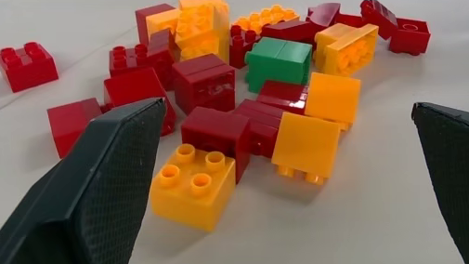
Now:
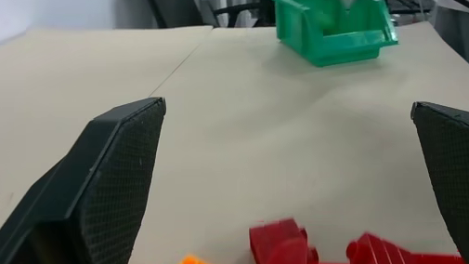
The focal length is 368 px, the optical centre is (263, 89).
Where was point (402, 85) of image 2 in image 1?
out of view
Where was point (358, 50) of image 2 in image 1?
out of view
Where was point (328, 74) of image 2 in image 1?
out of view
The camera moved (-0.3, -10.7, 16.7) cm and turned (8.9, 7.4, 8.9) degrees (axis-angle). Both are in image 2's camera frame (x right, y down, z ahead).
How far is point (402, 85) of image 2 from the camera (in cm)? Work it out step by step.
Match in image 1: out of view, so can't triangulate
Depth by eye ≈ 42.1 cm
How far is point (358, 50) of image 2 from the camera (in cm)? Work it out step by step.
Match in image 1: out of view, so can't triangulate
Depth by eye ≈ 48.8 cm
